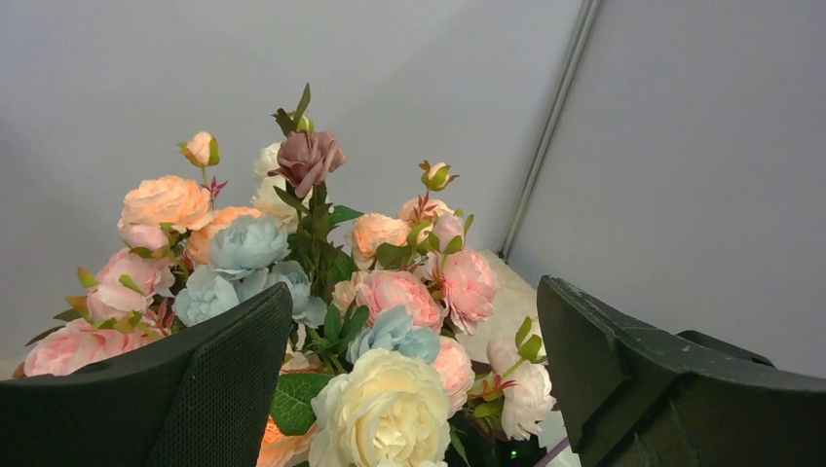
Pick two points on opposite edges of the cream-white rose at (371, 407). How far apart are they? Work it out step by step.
Physical size ≈ 6.8 cm
Opposite edges: (313, 407), (448, 407)
Size in the image = 448 - 313 = 135 px
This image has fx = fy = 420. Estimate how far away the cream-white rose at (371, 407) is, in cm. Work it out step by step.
Distance from the camera = focal length · physical size / size in the image = 420 · 6.8 / 135 = 21.2 cm
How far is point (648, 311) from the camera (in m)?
0.874
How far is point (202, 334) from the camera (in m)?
0.095
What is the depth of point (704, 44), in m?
0.757
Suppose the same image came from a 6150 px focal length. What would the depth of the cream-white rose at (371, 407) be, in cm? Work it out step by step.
Distance from the camera = focal length · physical size / size in the image = 6150 · 6.8 / 135 = 309.8 cm
